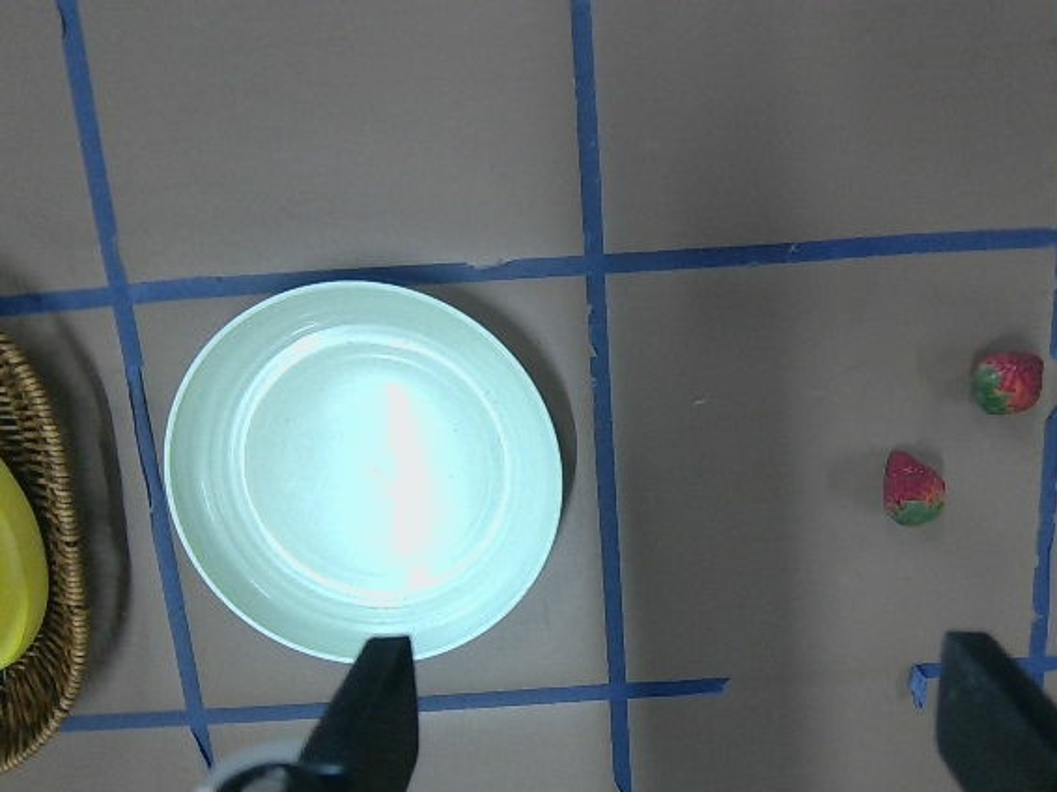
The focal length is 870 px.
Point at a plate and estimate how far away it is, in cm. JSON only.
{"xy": [363, 452], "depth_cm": 45.1}
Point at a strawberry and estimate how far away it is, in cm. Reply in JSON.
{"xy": [916, 490], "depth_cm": 44.3}
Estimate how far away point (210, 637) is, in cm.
47.8
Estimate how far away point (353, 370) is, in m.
0.440
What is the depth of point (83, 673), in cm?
48.1
